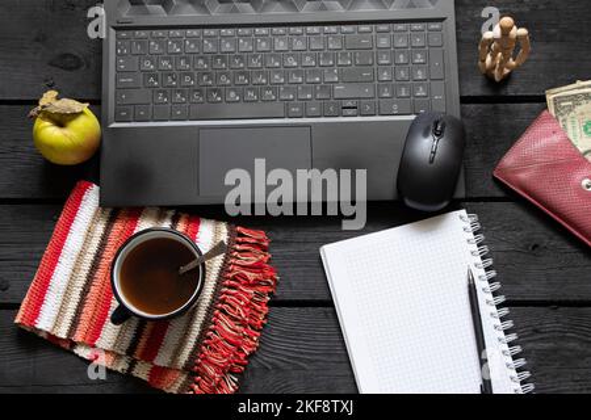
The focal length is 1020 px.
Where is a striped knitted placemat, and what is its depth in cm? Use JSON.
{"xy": [137, 341], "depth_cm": 104.1}
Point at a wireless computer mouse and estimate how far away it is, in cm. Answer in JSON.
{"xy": [431, 162], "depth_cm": 99.8}
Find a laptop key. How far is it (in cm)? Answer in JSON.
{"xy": [237, 110], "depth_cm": 105.1}
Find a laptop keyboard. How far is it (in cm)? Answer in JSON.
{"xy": [280, 72], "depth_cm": 105.1}
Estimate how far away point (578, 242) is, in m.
1.050
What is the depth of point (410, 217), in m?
1.055
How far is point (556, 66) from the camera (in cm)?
108.0
